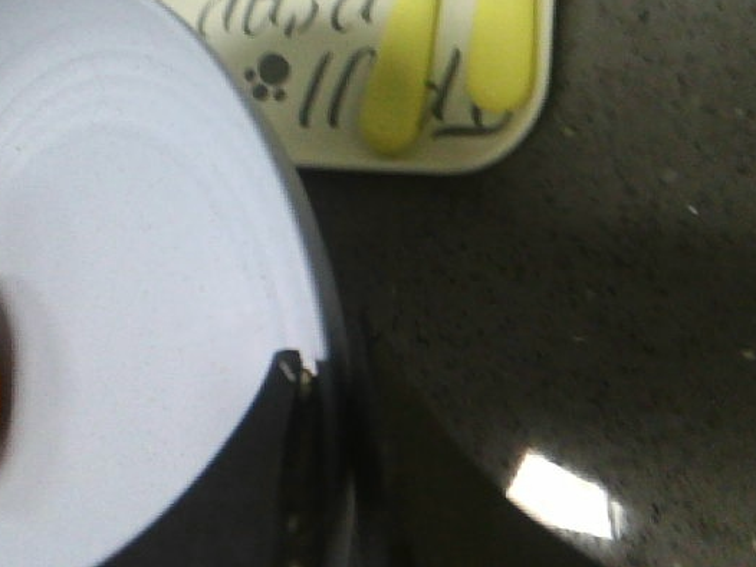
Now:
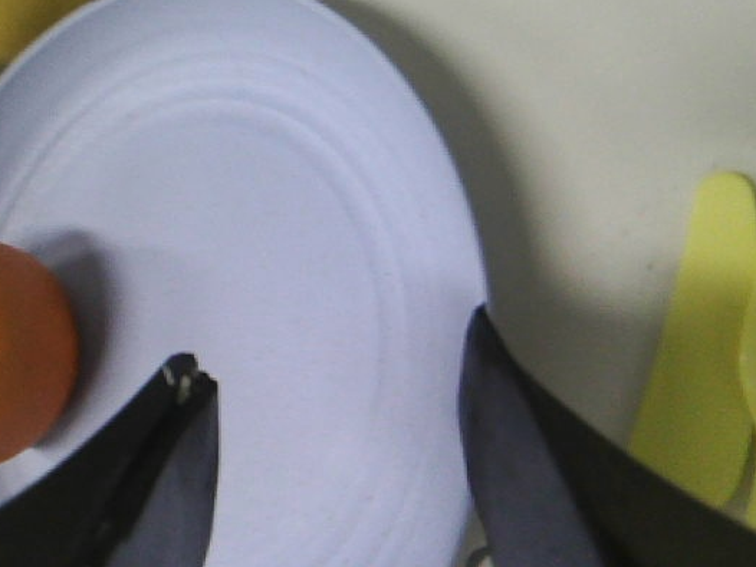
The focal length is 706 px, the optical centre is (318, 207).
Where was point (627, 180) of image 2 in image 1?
out of view
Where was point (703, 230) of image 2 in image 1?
out of view
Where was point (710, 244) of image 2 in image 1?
out of view
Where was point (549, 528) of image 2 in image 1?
on the gripper
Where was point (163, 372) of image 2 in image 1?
on the gripper
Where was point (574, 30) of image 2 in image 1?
out of view
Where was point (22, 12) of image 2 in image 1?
out of view
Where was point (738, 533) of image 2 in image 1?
on the gripper
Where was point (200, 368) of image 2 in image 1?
on the gripper
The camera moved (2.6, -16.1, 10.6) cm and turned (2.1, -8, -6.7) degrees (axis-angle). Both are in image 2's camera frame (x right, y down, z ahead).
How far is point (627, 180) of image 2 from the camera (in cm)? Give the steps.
In image 1: out of view, so can't triangulate
Depth ≈ 17.1 cm
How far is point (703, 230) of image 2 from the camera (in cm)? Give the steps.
In image 1: out of view, so can't triangulate
Depth ≈ 15.9 cm
